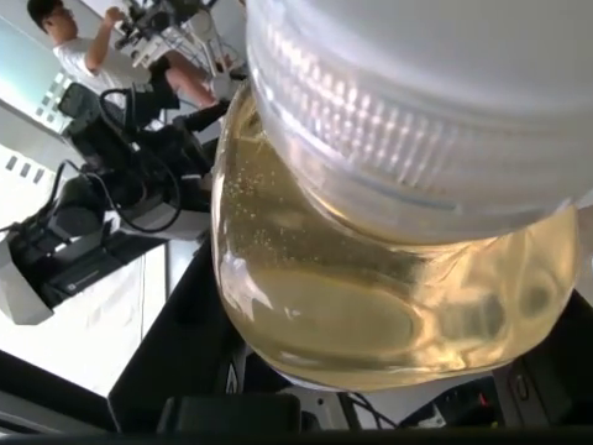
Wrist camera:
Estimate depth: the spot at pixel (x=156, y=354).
7.7 centimeters

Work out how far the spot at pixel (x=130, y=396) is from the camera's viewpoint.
7.0 centimeters

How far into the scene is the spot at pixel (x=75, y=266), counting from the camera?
47.7 centimeters

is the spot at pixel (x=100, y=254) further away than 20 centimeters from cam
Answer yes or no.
Yes

